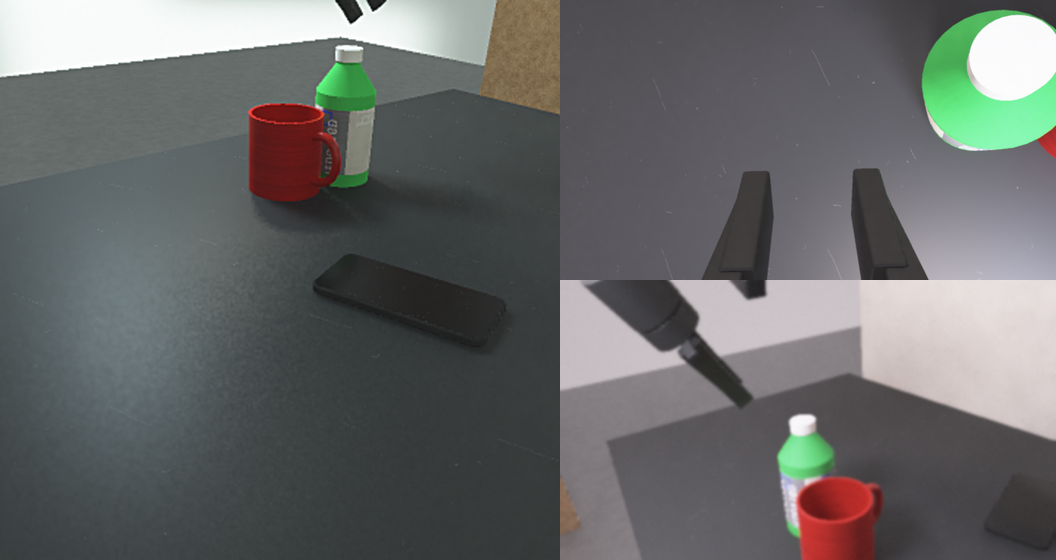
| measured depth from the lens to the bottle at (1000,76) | 5.3 inches |
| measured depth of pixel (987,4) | 10.8 inches |
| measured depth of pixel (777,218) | 12.8 inches |
